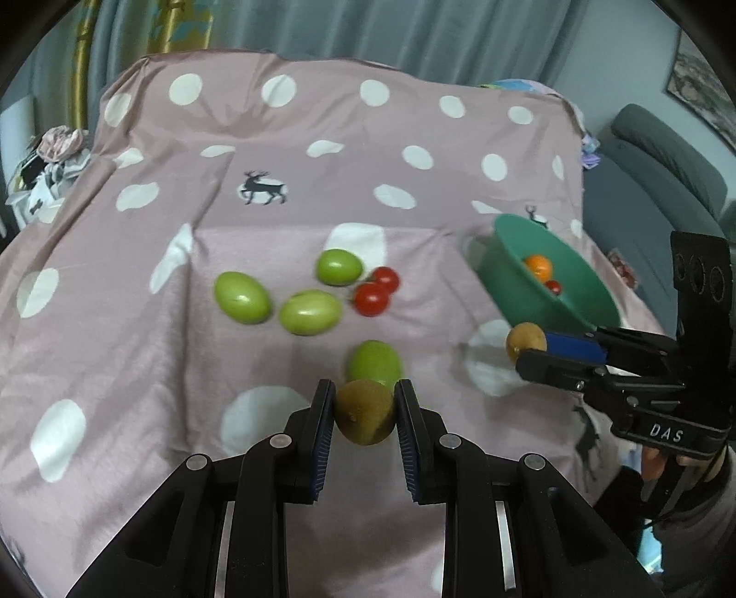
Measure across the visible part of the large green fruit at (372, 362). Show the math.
Physical span ≈ 3.7 cm
Endpoints: (350, 357), (402, 371)
Span in pixels = sqrt((402 - 350)^2 + (371 - 357)^2) = 54 px
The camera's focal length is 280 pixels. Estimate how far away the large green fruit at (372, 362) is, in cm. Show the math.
Depth = focal length * physical span / span in pixels = 280 * 3.7 / 54 = 19.2 cm
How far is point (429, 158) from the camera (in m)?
0.534
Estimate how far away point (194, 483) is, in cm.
5.5
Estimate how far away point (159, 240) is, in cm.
23.7
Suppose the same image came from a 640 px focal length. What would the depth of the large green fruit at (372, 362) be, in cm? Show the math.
Depth = focal length * physical span / span in pixels = 640 * 3.7 / 54 = 43.9 cm
